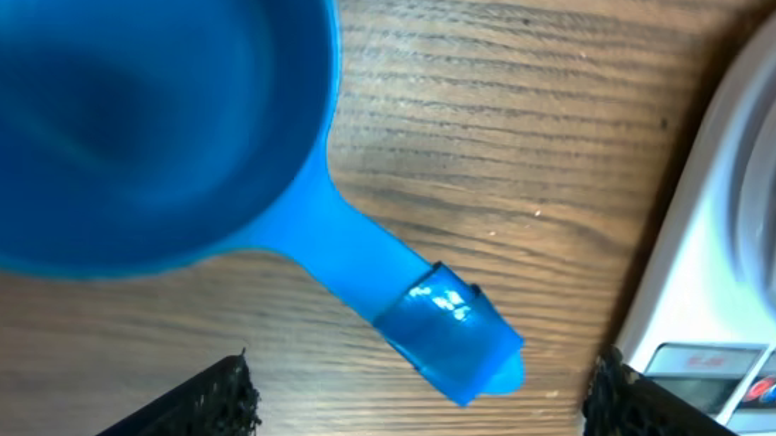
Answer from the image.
How far ahead of the fingertips is the white scale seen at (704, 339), measured along the gripper's pointing direction? Measure in centimetres. Answer: 8.2 cm
To aim at the small blue scoop, must I shift up or down in what my camera sees? Answer: Up
What is the remaining forward travel for the fingers to reach the small blue scoop? Measure in centimetres. Answer: 5.3 cm
Compared with the jaws, is the white scale on the left or the right? Answer: Right
Tell me which way, left or right, the TCP should go for the small blue scoop. Answer: Left
